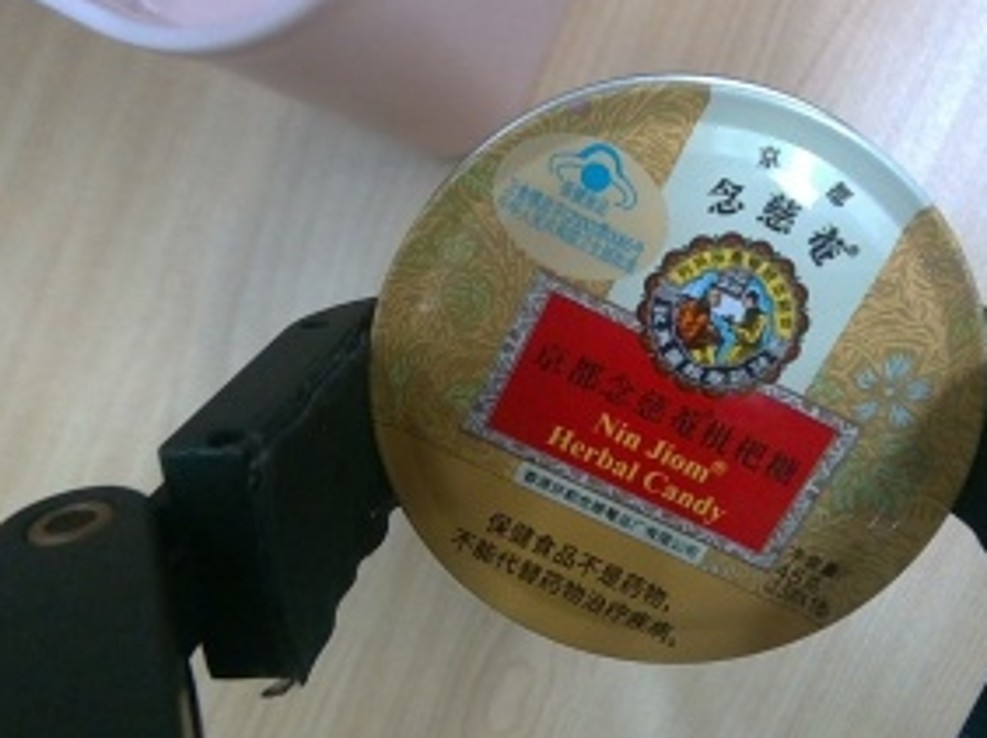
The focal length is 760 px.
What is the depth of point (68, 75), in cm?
22.2
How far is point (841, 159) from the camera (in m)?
0.078
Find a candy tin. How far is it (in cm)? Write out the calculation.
Position in the image: (680, 365)
Edge pixels: (372, 369), (985, 369)
Apparent size = 985 - 372 = 613 px
Actual size: about 6.9 cm
Distance = focal length * actual size / apparent size = 760 * 6.9 / 613 = 8.6 cm
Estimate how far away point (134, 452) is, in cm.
23.1
